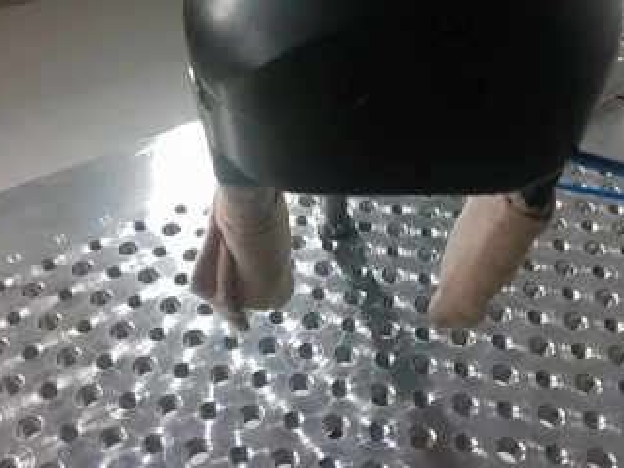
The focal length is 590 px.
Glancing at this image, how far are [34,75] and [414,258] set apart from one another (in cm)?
173.0

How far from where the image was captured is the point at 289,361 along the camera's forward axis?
0.694 ft

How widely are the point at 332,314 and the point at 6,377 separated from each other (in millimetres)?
116

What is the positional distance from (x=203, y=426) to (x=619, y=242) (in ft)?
0.620

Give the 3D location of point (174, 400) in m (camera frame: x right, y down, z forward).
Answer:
(-0.046, 0.056, 0.201)

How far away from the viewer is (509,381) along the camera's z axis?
0.670 feet

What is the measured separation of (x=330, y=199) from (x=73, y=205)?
12.0 cm

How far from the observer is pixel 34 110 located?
1567 millimetres

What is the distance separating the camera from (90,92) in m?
1.633

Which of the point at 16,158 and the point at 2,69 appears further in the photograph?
the point at 2,69

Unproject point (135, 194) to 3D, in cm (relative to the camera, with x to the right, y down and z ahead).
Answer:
(-8.2, -1.9, 28.2)

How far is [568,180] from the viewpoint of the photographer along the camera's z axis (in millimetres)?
288

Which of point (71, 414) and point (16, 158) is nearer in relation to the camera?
point (71, 414)

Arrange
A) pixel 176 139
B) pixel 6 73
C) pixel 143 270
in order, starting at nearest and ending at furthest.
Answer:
pixel 143 270
pixel 176 139
pixel 6 73

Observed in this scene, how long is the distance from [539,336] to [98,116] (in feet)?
4.939

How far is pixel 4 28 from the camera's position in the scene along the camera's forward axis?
192.5 centimetres

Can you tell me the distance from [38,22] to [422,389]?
6.912 ft

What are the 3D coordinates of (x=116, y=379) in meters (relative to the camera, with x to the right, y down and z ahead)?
(-0.068, 0.050, 0.208)

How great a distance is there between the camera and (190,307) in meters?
0.231

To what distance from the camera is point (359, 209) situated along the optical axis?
0.272 m

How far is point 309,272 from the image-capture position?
24.4 cm

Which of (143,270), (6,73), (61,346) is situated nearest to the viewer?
(61,346)

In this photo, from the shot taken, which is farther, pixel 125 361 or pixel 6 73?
pixel 6 73
